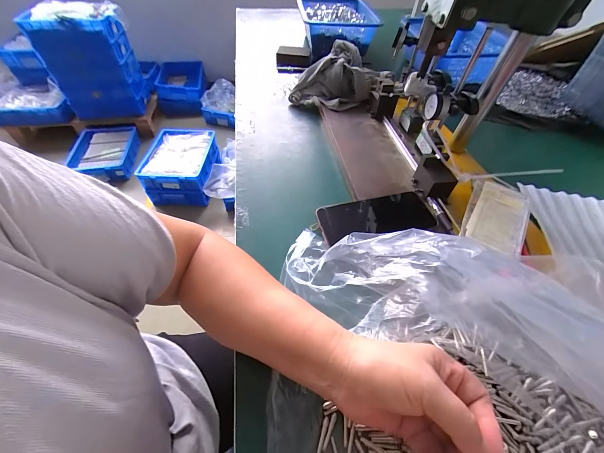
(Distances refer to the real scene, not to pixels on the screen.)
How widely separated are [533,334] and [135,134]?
2.237 m

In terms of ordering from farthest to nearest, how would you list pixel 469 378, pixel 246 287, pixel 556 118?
pixel 556 118 > pixel 246 287 > pixel 469 378

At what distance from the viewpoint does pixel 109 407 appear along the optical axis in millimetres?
179

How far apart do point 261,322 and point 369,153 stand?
0.371m

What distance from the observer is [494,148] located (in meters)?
0.657

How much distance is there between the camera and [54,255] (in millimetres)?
180

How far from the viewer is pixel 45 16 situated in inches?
59.97

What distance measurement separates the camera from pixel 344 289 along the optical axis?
0.330 m

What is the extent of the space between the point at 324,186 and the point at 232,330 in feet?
0.920

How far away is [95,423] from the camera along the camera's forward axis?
0.553 feet

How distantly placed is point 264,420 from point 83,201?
24.3 cm

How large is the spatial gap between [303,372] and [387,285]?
142mm

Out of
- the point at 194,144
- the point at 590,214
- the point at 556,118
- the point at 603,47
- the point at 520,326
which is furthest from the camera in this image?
the point at 194,144

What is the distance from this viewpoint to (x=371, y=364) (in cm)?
19.9

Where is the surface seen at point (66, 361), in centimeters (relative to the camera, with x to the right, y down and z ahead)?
(-14.2, 8.1, 16.1)

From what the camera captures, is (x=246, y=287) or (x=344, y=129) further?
(x=344, y=129)

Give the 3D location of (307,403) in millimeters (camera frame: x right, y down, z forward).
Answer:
(5, 166, 253)

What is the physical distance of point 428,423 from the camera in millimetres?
215

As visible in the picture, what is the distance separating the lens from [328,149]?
522mm

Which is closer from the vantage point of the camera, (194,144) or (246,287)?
(246,287)

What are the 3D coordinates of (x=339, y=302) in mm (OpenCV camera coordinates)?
(46, 92, 324)

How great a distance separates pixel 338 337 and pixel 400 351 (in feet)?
0.159

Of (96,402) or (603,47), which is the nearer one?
(96,402)
